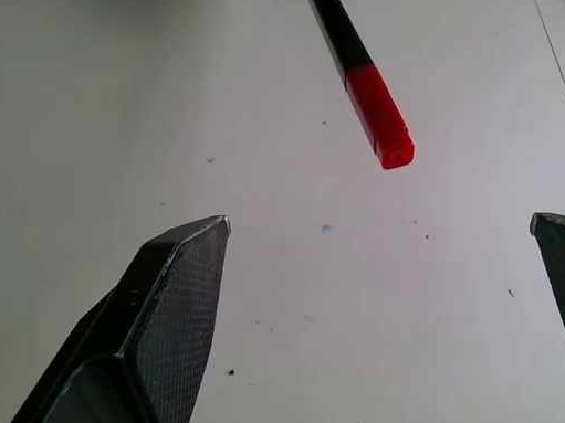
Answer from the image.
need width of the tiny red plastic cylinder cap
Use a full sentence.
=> The width across the tiny red plastic cylinder cap works out to 1.1 centimetres.
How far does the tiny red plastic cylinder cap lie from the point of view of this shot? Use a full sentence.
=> From the viewpoint of this photo, the tiny red plastic cylinder cap is 12.5 centimetres away.
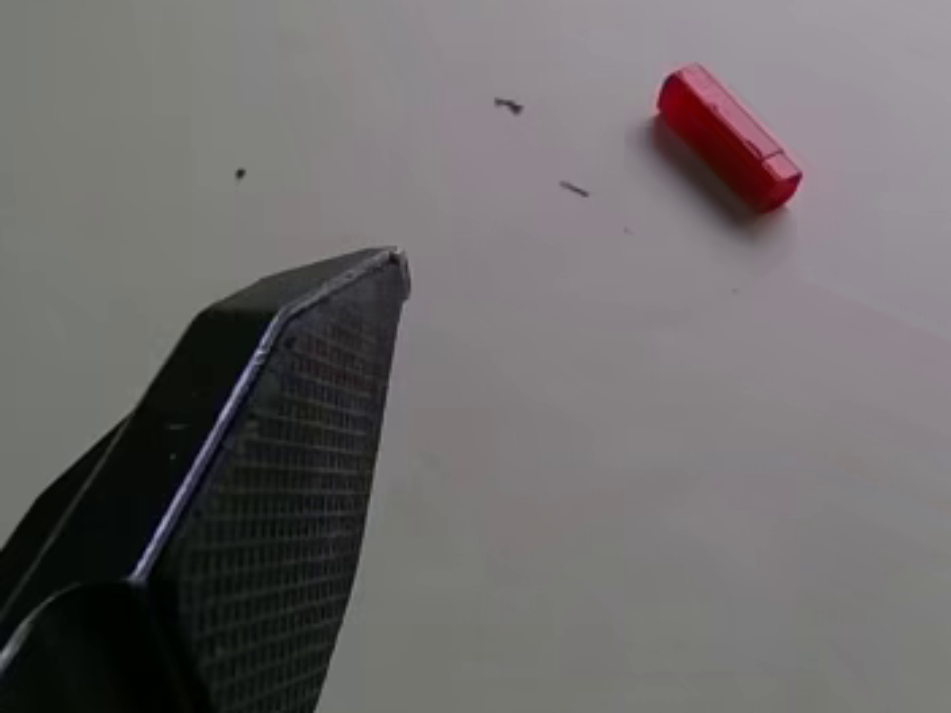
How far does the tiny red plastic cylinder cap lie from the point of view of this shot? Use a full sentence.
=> From the viewpoint of this photo, the tiny red plastic cylinder cap is 20.4 centimetres away.
